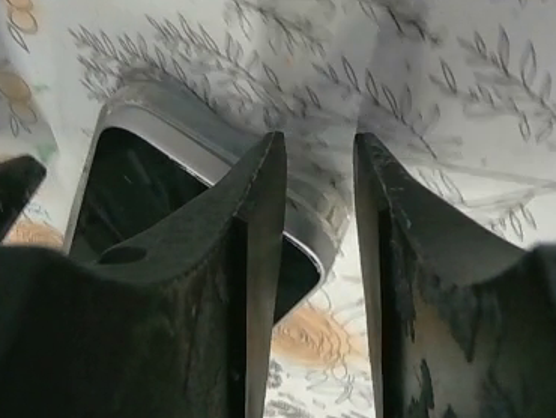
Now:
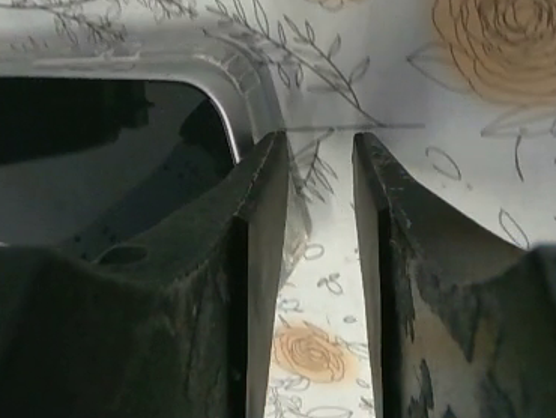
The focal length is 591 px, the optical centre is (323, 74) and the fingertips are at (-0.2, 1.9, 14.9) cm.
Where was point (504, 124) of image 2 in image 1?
out of view
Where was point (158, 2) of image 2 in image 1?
[393, 20]
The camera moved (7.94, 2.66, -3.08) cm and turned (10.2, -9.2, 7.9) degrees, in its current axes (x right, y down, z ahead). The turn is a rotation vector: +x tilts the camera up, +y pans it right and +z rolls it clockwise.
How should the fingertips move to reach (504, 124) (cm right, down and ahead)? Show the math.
Same point in image 1: out of view, so can't triangulate
Estimated depth ≈ 13.5 cm
Right of the camera = (x − centre x) × depth / focal length = (504 − 323) × 13.5 / 591 = 4.1 cm
Down from the camera = (y − centre y) × depth / focal length = (124 − 74) × 13.5 / 591 = 1.1 cm
From the fingertips = (right, down, depth) − fingertips = (4.1, 1.1, 13.5) − (-0.2, 1.9, 14.9) = (4.3, -0.8, -1.4) cm
Between the fingers? maybe
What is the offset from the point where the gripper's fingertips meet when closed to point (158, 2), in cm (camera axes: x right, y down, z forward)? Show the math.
Same point in image 1: (393, 20)
Lens distortion: small
Corrected for the turn = (393, 20) rotated by (-10.2, 9.2, -7.9) degrees = (491, 109)
Parallax in x = 491 − 158 = 333 px
Pixels from centre = 491 − 323 = 168 px
Depth = (focal length × move right − pixels from centre × move ahead) / parallax = (591 × 7.94 − 168 × (-3.08)) / 333 = (4692.54 − (-517.44)) / 333 = 5209.98 / 333 = 15.6 cm
Right of the camera = (x − centre x) × depth / focal length = (158 − 323) × 15.6 / 591 = -4.4 cm
Down from the camera = (y − centre y) × depth / focal length = (2 − 74) × 15.6 / 591 = -1.9 cm
From the fingertips = (right, down, depth) − fingertips = (-4.4, -1.9, 15.6) − (-0.2, 1.9, 14.9) = (-4.2, -3.8, 0.7) cm
Between the fingers? no
